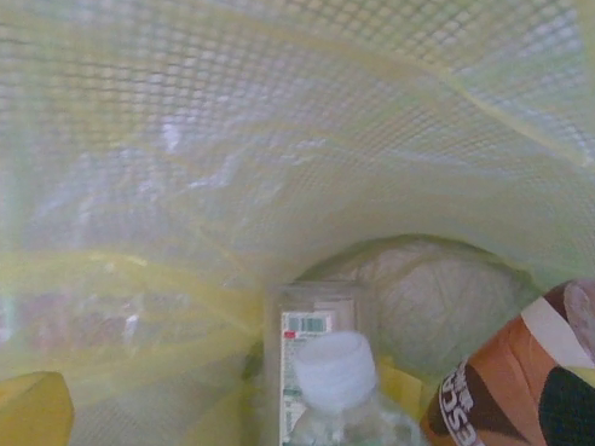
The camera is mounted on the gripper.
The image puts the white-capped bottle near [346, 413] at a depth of 19 centimetres.
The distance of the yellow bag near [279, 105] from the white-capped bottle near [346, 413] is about 13 centimetres.
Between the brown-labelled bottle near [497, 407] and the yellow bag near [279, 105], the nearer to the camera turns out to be the yellow bag.
